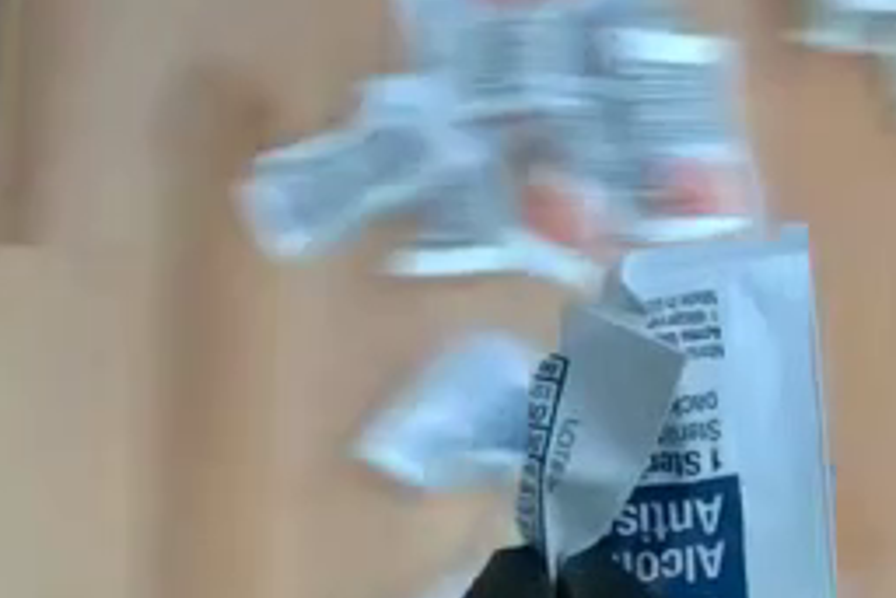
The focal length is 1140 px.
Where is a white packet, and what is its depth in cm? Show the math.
Location: (446, 435)
Edges: (435, 487), (456, 342)
Size in pixels = √((456 - 435)² + (487 - 342)²) = 147 px
True size ≈ 3.9 cm
Distance = focal length × true size / size in pixels = 1140 × 3.9 / 147 = 30.2 cm
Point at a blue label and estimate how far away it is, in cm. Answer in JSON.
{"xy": [677, 529], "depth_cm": 12.6}
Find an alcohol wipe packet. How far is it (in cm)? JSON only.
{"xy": [708, 382], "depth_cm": 12.9}
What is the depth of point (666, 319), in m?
0.128
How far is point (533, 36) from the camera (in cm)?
31.2
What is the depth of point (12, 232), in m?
0.332
